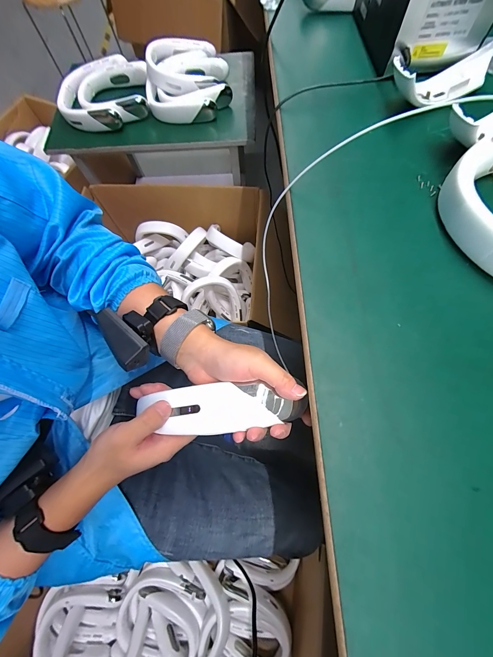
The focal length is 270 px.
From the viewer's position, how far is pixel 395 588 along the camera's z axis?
0.202m

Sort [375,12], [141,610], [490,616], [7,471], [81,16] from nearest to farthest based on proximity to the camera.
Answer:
1. [490,616]
2. [7,471]
3. [375,12]
4. [141,610]
5. [81,16]

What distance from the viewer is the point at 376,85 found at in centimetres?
38.2

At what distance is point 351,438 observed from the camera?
23.9 centimetres

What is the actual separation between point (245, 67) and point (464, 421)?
110.3 cm

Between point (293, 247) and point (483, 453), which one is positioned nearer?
point (483, 453)

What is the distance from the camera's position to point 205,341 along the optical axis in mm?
293

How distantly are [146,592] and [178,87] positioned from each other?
1.405 metres

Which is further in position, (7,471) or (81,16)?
(81,16)

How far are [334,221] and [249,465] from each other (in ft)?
1.322

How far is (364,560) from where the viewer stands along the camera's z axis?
210 mm

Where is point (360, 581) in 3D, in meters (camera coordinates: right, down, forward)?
(0.086, 0.192, 0.205)

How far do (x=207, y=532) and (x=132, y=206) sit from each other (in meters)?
0.941

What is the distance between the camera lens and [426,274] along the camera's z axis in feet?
0.953

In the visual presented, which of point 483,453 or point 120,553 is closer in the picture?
point 483,453

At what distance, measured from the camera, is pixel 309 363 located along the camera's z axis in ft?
0.870

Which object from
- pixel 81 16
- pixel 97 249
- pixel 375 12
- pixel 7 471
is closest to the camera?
pixel 7 471

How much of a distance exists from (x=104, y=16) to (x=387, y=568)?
2.344m

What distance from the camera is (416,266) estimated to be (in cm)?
29.8

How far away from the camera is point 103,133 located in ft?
2.529

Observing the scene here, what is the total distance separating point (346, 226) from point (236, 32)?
151.7cm

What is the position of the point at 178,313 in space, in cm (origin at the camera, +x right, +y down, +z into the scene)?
(-7.8, -1.8, 31.2)

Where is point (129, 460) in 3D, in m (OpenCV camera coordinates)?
(-0.112, 0.127, 0.261)
